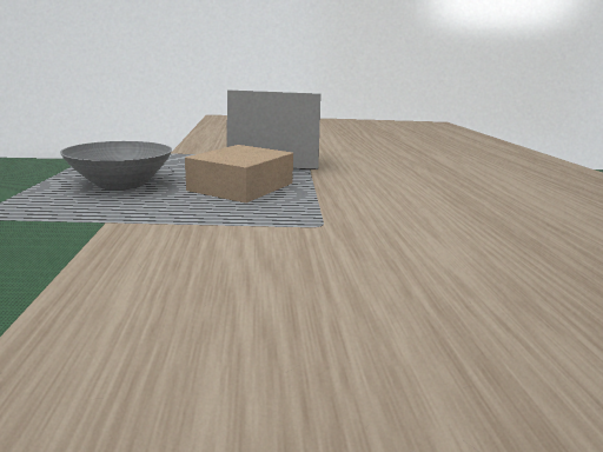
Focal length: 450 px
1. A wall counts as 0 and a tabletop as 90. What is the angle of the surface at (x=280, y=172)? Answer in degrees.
0°
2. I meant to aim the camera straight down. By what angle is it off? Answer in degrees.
70°
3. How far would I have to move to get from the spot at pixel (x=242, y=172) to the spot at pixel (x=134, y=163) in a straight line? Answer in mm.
144 millimetres
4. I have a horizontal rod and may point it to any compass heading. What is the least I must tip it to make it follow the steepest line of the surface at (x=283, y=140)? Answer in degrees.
74°
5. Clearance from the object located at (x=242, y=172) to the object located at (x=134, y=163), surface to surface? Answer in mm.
29 millimetres
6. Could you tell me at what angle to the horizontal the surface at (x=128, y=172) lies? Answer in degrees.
51°
